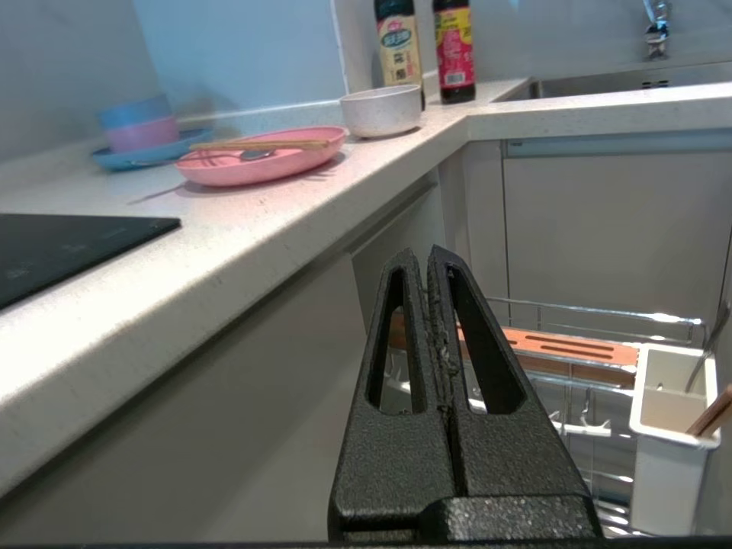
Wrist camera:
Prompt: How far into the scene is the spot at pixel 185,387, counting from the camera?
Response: 341 mm

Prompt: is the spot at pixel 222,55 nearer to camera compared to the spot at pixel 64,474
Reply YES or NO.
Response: NO

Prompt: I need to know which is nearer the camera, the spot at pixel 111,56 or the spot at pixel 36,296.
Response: The spot at pixel 36,296

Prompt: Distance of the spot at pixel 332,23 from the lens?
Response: 747 mm

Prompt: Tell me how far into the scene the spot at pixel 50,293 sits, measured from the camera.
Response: 328 mm

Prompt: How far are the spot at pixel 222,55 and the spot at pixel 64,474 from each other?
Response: 766 mm

